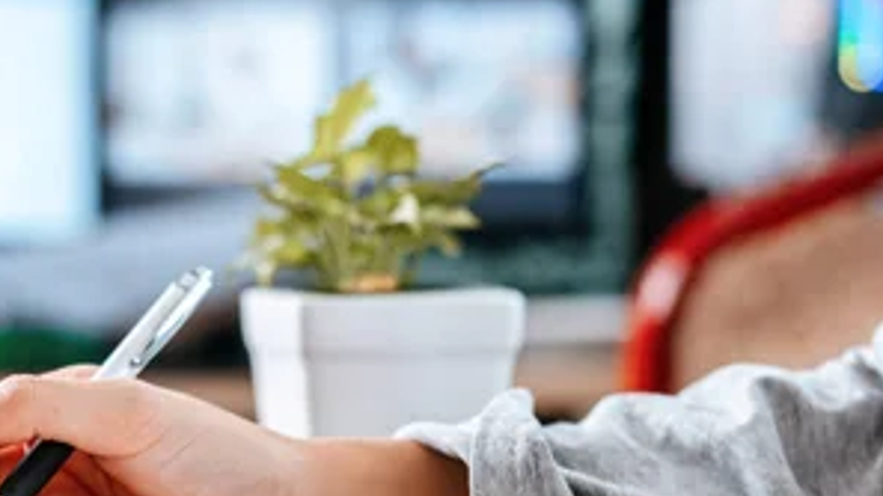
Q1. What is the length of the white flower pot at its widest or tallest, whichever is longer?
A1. around 4 inches

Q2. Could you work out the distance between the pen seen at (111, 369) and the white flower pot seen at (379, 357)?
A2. around 6 inches

